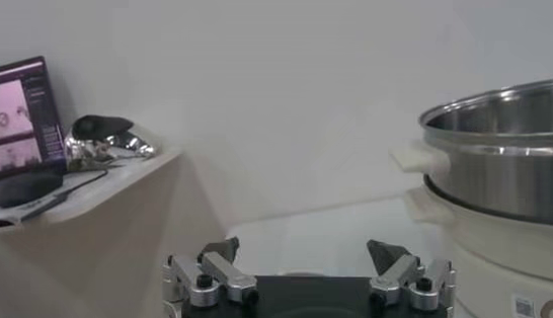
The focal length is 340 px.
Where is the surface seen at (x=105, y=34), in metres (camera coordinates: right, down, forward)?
(-0.375, -0.273, 0.755)

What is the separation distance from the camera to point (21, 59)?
0.80 meters

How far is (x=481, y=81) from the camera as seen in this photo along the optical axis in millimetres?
662

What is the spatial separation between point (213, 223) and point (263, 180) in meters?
0.16

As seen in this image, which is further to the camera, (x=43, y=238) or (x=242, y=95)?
(x=43, y=238)

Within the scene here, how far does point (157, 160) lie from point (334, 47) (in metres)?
0.43

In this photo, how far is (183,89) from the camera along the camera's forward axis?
751 millimetres

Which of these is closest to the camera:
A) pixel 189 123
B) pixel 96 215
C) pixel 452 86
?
pixel 452 86

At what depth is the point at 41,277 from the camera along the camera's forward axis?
0.90 m

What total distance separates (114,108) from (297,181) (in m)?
0.45

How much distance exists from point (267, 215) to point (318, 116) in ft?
0.83

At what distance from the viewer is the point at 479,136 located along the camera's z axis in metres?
0.27

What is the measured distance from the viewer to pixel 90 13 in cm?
75.1

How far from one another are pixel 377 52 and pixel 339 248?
1.310ft

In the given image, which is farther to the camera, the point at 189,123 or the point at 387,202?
the point at 189,123

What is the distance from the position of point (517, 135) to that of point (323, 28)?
51.0 centimetres

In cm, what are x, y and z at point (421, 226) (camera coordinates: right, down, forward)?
(25.5, 11.8, 57.0)

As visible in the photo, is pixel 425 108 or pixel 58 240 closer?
pixel 425 108

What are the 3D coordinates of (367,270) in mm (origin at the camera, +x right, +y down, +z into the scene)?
(136, 168, 491)

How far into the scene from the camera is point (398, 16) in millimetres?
660

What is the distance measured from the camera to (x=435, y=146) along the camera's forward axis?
1.077 ft

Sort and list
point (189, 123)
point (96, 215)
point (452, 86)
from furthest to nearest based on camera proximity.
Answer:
point (96, 215)
point (189, 123)
point (452, 86)

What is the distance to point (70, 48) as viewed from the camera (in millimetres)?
773
